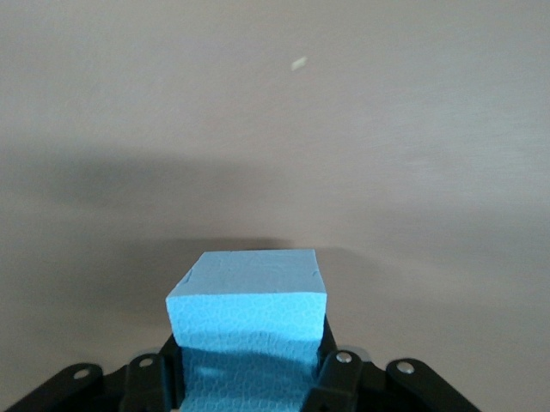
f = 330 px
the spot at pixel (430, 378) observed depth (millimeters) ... 101
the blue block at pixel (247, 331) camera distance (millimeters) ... 125
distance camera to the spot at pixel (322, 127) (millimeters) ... 202
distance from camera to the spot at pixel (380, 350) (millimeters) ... 220
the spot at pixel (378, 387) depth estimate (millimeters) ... 105
